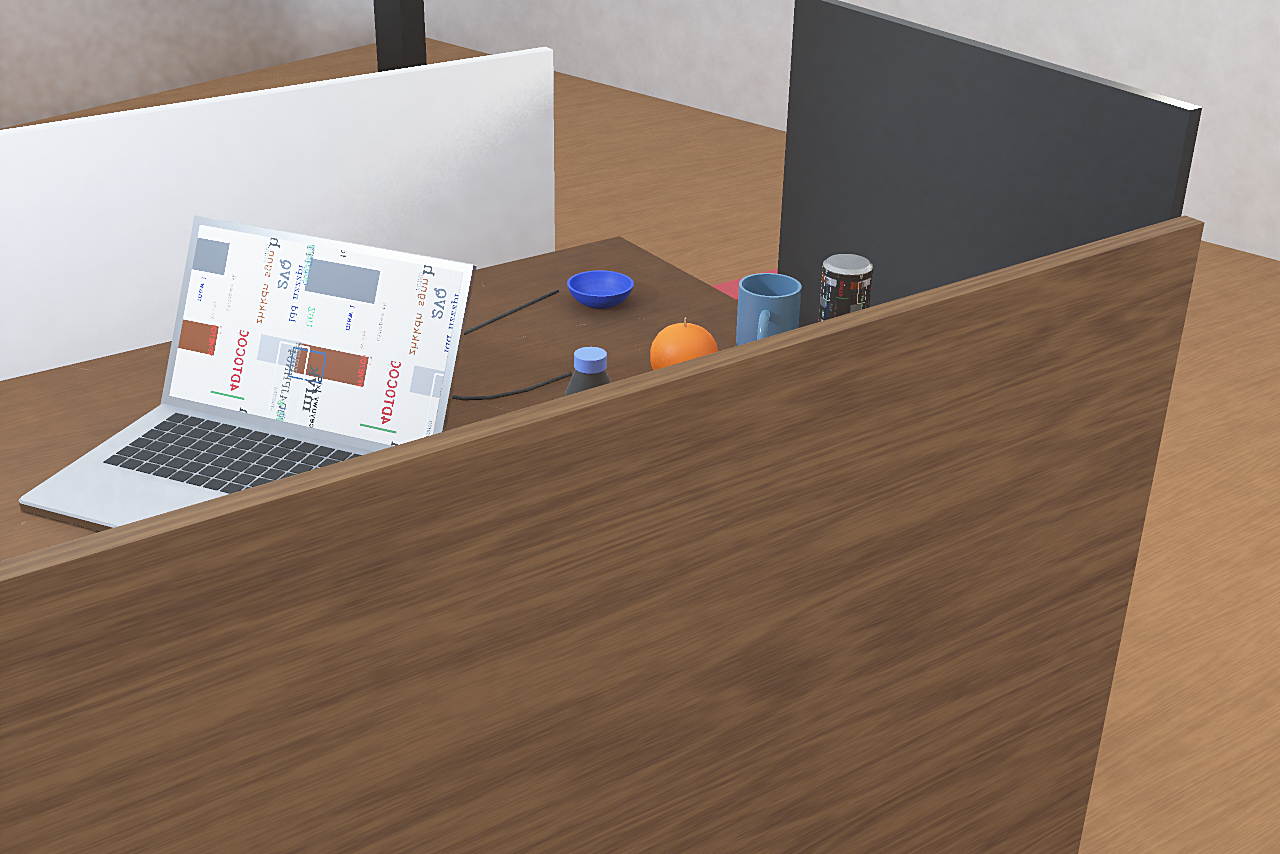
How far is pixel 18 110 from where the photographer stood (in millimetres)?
4469

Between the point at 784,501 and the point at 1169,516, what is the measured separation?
1712 mm

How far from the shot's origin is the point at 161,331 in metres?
1.924

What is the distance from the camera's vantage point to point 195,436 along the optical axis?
59.62 inches

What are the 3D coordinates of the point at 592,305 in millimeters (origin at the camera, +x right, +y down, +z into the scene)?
(-56, -144, 1821)

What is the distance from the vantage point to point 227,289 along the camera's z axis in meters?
1.554

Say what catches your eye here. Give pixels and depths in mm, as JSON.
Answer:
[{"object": "bowl", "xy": [600, 288], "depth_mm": 1872}]

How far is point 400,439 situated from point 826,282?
478mm

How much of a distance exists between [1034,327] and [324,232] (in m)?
1.075

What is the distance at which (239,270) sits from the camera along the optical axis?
1550 millimetres

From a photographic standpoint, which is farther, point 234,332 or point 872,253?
point 872,253

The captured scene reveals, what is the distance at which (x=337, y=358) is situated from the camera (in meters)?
1.511

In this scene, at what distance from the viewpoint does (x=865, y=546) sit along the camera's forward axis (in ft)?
3.975

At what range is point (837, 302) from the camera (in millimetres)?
1622

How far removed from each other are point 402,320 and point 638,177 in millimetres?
2744

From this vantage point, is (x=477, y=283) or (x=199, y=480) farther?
(x=477, y=283)

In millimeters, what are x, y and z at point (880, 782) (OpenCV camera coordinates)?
(212, 314, 1360)
